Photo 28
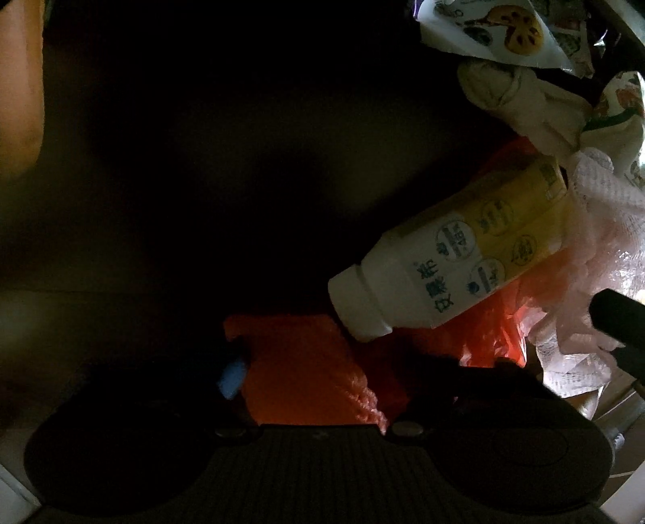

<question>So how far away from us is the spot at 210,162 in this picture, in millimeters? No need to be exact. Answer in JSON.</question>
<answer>{"answer_mm": 135}</answer>
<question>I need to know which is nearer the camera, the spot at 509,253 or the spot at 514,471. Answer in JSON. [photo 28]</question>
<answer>{"answer": "spot at 514,471"}</answer>
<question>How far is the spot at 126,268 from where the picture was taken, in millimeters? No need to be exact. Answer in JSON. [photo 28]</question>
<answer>{"answer_mm": 151}</answer>
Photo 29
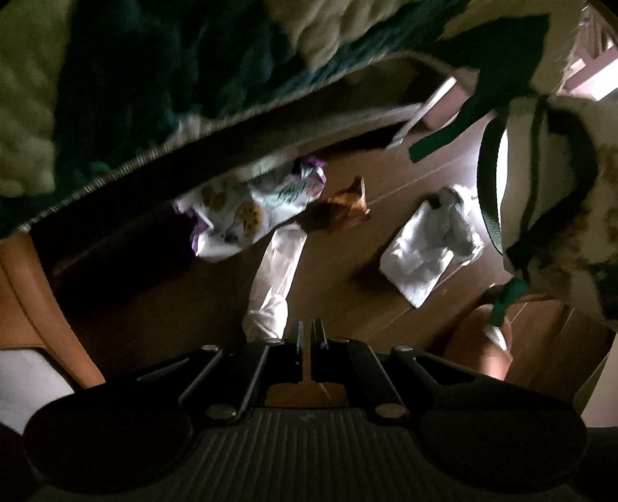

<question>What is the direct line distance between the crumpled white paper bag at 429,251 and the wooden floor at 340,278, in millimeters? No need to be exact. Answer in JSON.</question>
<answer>{"answer_mm": 132}</answer>
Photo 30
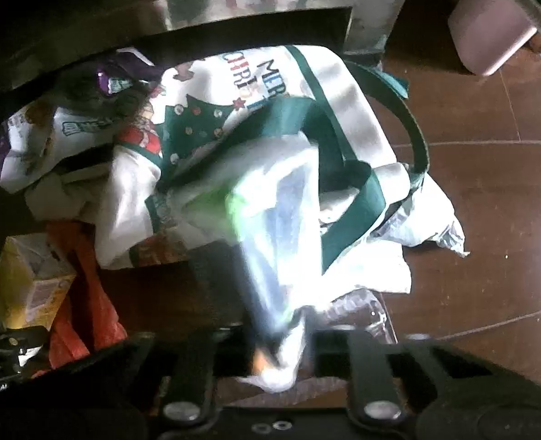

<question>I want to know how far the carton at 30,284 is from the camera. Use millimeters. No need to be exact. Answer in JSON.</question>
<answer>{"answer_mm": 179}</answer>
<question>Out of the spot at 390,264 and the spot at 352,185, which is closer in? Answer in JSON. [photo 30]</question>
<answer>{"answer": "spot at 352,185"}</answer>
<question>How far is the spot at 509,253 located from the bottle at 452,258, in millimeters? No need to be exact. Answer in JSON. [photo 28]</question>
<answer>{"answer_mm": 29}</answer>
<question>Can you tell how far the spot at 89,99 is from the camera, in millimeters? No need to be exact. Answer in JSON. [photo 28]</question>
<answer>{"answer_mm": 110}</answer>
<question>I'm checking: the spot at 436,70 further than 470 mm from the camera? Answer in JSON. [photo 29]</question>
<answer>{"answer": false}</answer>
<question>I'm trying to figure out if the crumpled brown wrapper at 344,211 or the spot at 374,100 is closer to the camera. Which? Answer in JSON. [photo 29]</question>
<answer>{"answer": "spot at 374,100"}</answer>
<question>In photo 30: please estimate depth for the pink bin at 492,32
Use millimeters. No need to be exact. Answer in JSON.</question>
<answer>{"answer_mm": 179}</answer>
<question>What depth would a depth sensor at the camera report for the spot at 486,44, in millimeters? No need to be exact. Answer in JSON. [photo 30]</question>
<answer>{"answer_mm": 193}</answer>
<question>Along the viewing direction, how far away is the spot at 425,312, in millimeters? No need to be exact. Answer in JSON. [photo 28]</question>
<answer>{"answer_mm": 132}</answer>
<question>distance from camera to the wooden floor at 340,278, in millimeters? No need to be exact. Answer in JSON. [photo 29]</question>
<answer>{"answer_mm": 336}</answer>
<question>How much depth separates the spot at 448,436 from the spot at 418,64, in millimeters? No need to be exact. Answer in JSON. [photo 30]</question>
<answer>{"answer_mm": 189}</answer>
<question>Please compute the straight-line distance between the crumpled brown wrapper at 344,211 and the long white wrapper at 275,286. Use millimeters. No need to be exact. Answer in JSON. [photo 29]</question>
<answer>{"answer_mm": 113}</answer>
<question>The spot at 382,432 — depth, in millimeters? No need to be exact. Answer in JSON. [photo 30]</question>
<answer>{"answer_mm": 49}</answer>
